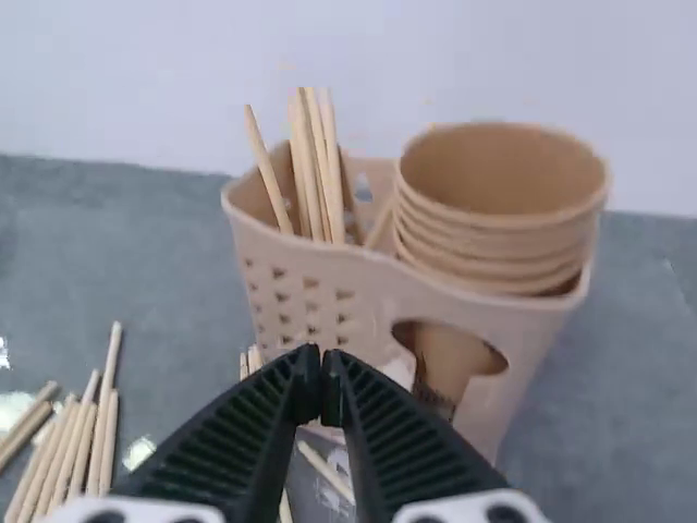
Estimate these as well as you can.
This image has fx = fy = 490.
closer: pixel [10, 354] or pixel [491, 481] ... pixel [491, 481]
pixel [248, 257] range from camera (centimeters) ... 21.3
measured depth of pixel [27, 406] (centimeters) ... 29.9
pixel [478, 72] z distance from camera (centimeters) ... 40.9
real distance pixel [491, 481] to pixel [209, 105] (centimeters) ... 46.0
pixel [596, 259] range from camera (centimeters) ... 41.5
